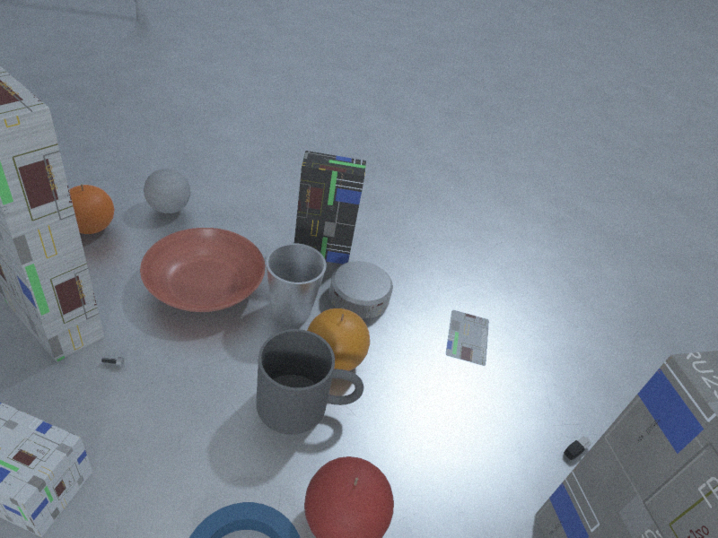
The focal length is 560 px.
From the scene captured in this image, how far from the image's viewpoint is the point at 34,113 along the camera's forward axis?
459 mm

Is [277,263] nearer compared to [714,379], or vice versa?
[714,379]

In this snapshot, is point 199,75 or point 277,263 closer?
point 277,263

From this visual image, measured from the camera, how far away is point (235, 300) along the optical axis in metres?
0.720

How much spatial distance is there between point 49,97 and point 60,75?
9.1cm

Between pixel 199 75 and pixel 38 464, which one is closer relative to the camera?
pixel 38 464

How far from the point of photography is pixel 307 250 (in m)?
0.714

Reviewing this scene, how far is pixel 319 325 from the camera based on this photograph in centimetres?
64.6

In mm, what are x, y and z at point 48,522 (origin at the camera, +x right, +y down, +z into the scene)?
(-280, 228, 500)

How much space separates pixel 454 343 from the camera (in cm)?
74.4

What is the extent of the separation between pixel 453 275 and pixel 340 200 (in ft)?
0.722

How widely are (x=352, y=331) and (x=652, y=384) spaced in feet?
1.045

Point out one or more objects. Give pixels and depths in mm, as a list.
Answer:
- ball (167, 191): 804 mm
- mug (298, 369): 657 mm
- can (361, 289): 744 mm
- card (468, 337): 756 mm

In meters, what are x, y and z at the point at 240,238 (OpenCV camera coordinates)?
(-0.167, -0.044, 0.784)

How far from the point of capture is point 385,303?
74.8 centimetres

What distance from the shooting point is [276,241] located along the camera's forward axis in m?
0.841

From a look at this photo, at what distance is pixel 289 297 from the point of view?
68.0cm

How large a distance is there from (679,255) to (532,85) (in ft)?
2.151
